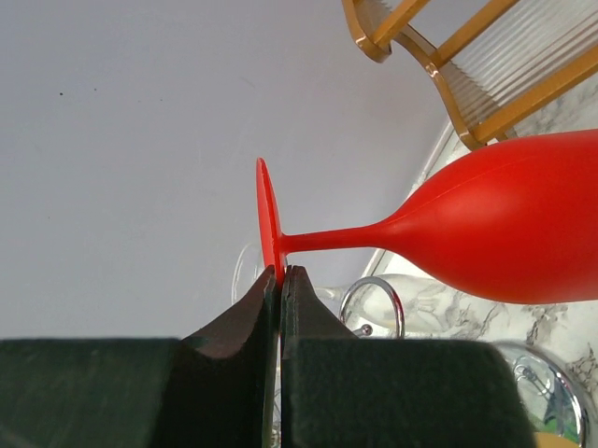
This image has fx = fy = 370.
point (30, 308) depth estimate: 42.8 cm
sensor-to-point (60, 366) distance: 3.2 cm
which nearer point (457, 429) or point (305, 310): Point (457, 429)
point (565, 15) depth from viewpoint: 46.5 cm
